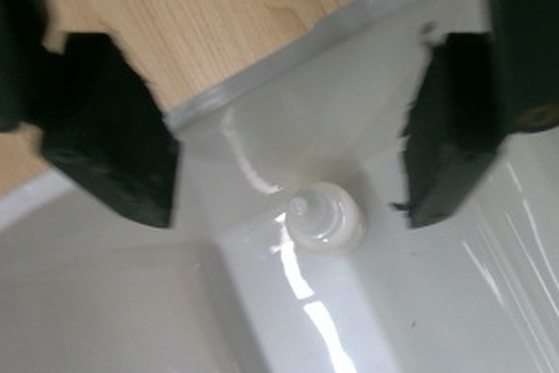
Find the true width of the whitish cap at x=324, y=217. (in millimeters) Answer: 38
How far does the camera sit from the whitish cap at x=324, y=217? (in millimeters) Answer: 201
